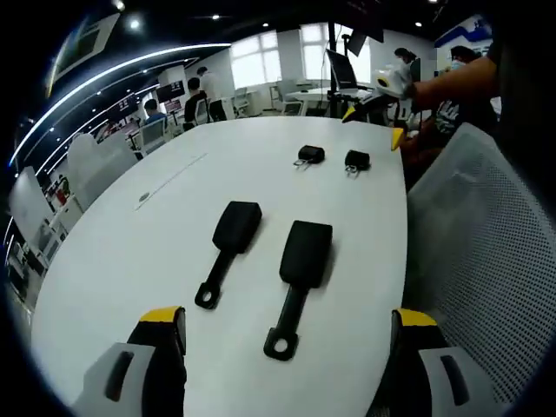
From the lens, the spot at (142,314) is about 20.1 cm away.
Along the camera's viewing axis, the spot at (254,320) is 19.6 cm out.
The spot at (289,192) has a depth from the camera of 36.9 cm.
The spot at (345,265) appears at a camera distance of 23.4 cm.
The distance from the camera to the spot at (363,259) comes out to 23.6 cm.
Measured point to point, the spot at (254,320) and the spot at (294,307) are 5.0 cm apart.
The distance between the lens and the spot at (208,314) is 20.5 cm.
